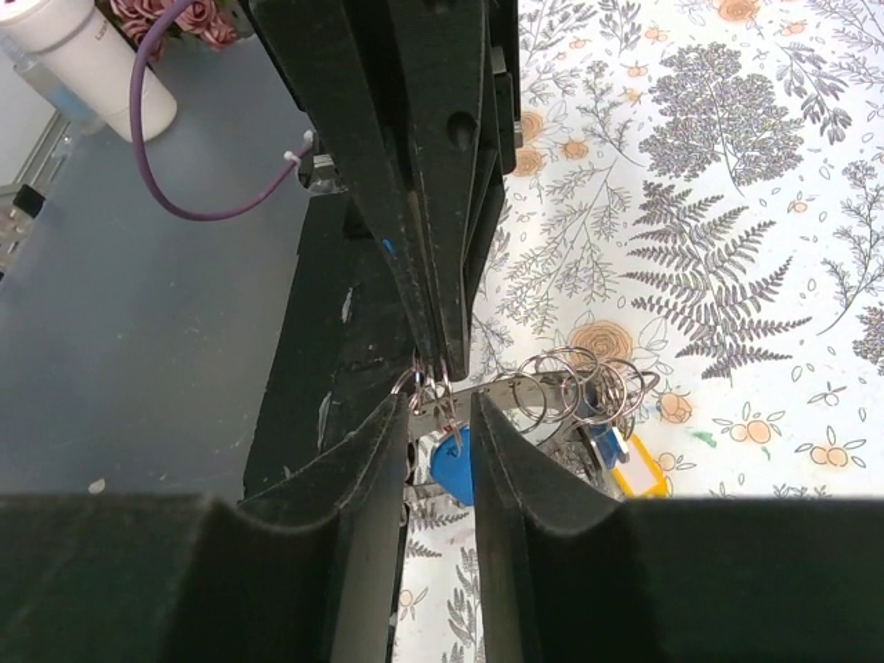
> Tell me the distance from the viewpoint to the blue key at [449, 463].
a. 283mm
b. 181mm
b.
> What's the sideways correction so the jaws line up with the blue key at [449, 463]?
4mm to the right
